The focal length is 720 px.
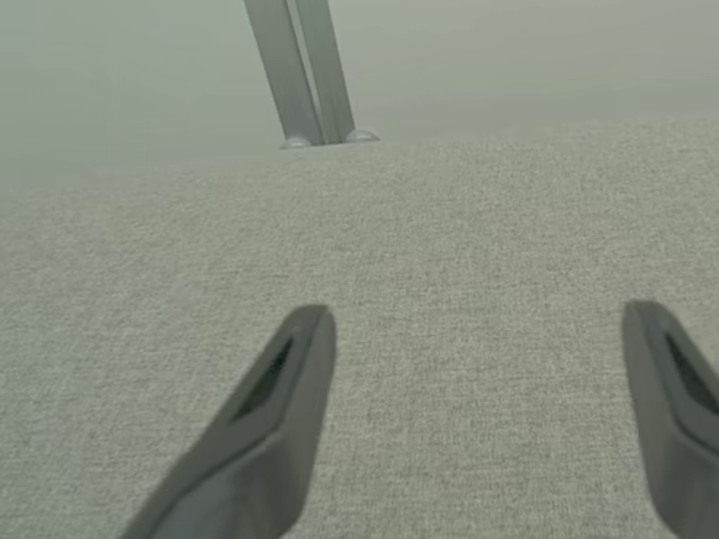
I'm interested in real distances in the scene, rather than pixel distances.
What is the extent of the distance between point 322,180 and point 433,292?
0.449 feet

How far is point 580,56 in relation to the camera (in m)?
0.683

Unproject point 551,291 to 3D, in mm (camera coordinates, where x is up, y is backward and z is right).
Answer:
(-9, -283, 76)

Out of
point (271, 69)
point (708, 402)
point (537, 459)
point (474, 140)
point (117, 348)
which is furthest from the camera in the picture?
point (271, 69)

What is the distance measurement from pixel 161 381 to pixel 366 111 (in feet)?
1.716

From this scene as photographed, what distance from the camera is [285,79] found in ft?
2.456

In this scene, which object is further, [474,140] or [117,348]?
[474,140]

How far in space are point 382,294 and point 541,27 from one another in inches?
18.58

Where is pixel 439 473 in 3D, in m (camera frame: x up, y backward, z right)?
(-0.064, -0.225, 0.025)

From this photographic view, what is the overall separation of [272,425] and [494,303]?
8.11 inches

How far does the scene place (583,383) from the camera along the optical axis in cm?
24.1

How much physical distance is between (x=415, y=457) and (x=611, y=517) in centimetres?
6.3

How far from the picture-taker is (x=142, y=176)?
466 mm

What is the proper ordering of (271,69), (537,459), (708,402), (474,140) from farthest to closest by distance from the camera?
(271,69) → (474,140) → (537,459) → (708,402)

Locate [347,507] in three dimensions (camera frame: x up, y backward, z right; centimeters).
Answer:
(-7.3, -22.3, -0.4)

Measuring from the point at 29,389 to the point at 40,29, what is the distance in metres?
0.574

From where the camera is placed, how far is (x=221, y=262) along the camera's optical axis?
0.344 m

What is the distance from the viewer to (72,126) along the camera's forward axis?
2.682 ft

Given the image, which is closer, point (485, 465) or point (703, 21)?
point (485, 465)

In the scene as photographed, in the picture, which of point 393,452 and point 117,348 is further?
point 117,348

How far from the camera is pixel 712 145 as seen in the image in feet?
1.192

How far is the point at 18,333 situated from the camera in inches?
13.02

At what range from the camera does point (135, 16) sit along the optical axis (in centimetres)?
73.4
